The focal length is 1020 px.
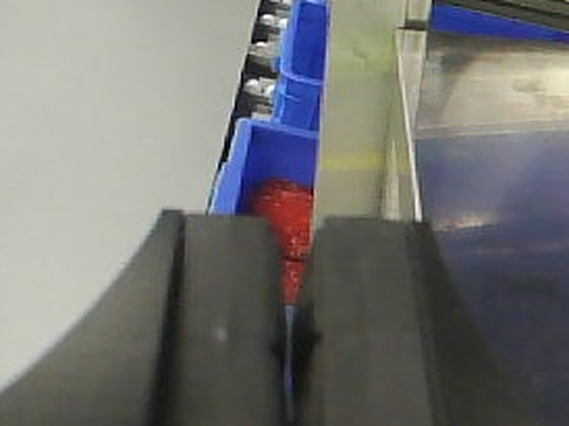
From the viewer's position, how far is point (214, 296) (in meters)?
0.102

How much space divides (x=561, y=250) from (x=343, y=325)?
1.046 ft

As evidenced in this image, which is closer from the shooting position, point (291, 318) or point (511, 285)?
point (291, 318)

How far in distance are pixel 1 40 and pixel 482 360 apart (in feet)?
7.734

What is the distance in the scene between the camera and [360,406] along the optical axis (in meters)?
0.085

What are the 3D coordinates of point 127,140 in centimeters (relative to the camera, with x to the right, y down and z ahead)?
(-31.6, -14.5, 206.0)

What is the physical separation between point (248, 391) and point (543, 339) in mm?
288

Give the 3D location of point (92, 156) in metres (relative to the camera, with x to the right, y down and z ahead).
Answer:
(-0.365, -0.106, 1.946)

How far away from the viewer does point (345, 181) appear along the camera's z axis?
68.3 cm

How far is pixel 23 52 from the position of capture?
7.509 feet

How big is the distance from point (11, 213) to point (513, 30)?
117.6cm

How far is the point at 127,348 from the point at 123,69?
2312mm

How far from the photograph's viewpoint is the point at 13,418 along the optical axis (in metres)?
0.078

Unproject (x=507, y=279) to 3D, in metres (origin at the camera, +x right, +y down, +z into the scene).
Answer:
(0.082, 0.024, 0.390)

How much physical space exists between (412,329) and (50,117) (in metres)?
1.992

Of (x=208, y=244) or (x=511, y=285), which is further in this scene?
(x=511, y=285)

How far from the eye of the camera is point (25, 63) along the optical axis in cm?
223.0

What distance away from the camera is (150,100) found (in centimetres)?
223.1

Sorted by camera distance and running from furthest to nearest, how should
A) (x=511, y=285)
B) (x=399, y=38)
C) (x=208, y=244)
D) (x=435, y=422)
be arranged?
1. (x=399, y=38)
2. (x=511, y=285)
3. (x=208, y=244)
4. (x=435, y=422)

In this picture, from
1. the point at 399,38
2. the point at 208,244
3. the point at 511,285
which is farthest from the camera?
the point at 399,38

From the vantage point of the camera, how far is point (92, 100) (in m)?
2.147

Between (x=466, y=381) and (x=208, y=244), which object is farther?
(x=208, y=244)

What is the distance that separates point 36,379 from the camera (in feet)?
0.278
